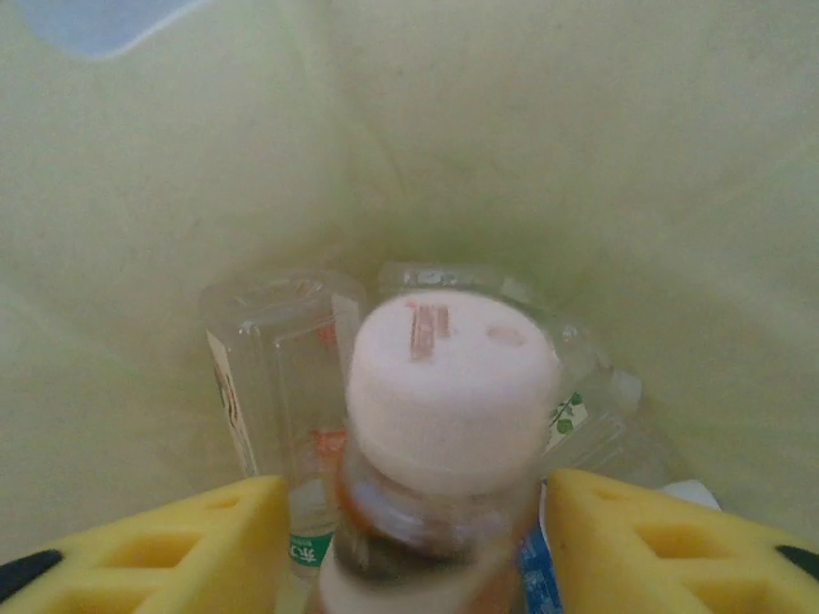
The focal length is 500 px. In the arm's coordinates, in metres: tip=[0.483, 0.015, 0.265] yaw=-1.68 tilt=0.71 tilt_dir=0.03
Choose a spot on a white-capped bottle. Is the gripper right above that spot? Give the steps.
White-capped bottle: pixel (451, 384)
Spot straight below the gripper: (416, 496)
Gap right in the picture ~ 0.008 m
Gap up in the picture ~ 0.019 m
Picture right, in the arm's axes = (cos(yaw), sin(yaw)) = (cos(-1.68), sin(-1.68)) = (-0.109, -0.994)
Picture up, in the arm's axes = (-sin(yaw), cos(yaw)) = (0.994, -0.109)
Move = gap right * picture right + gap up * picture up = 0.008 * (-0.109, -0.994) + 0.019 * (0.994, -0.109) = (0.018, -0.010) m
Target = tip + move = (0.483, 0.015) + (0.018, -0.010) = (0.501, 0.005) m
Distance to move = sqrt(0.018**2 + (-0.010)**2) = 0.021 m
Lined up (within 0.02 m)? 0.021 >= 0.02, so no
